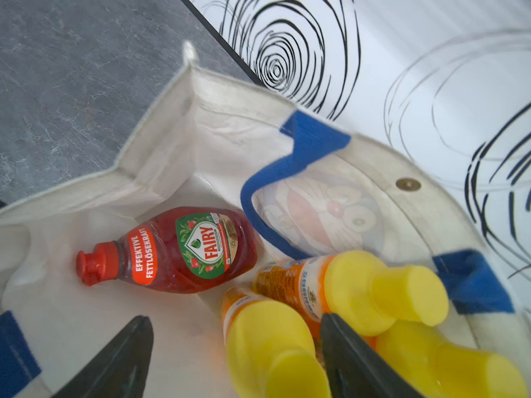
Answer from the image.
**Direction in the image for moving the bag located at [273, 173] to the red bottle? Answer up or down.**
Down

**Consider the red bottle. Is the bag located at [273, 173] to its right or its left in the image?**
Right

